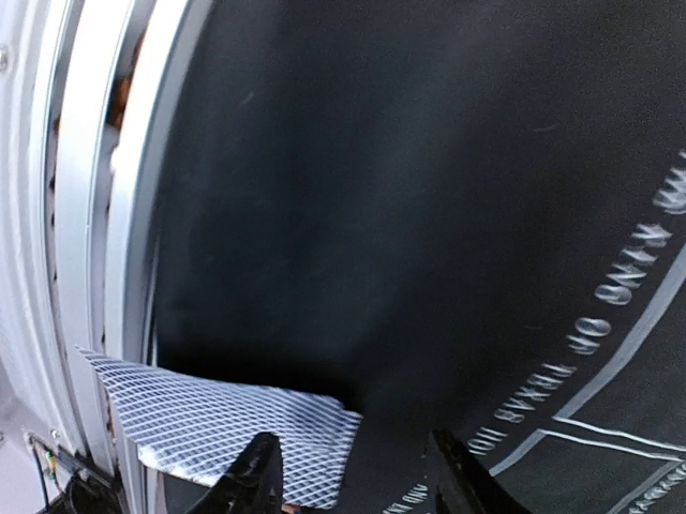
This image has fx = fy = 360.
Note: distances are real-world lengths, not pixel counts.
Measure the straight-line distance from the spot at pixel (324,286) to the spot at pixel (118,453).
It's about 0.231 m.
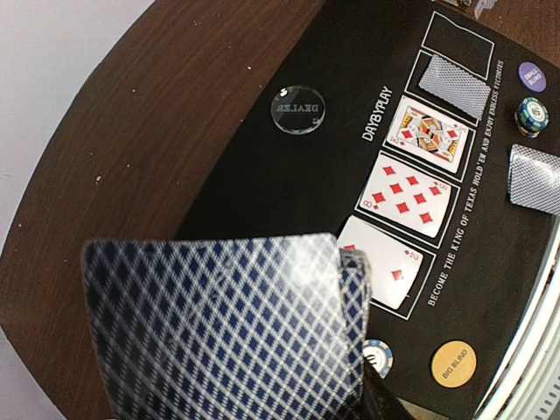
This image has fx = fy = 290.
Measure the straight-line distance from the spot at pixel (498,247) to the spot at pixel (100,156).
It's about 0.511 m.
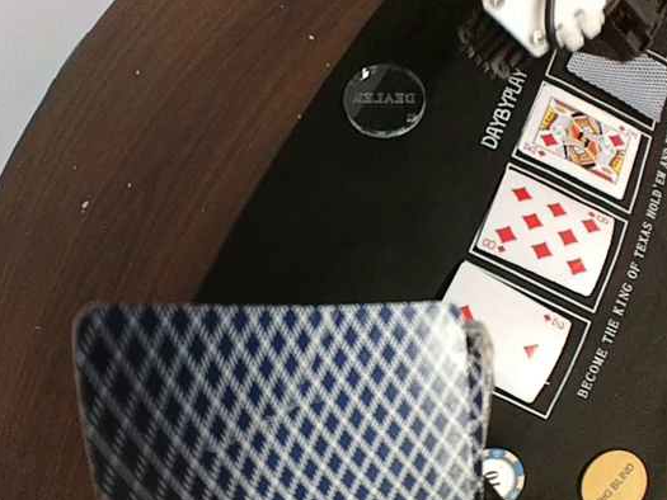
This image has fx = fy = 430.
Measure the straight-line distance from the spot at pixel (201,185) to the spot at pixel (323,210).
It's about 0.105 m.
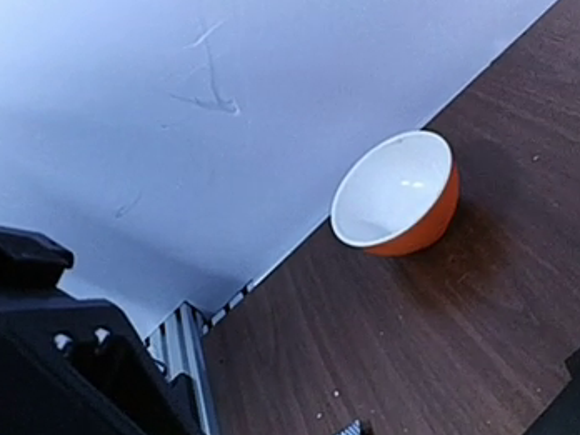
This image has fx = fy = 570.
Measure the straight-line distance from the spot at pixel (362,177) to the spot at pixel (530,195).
It's about 0.149 m.
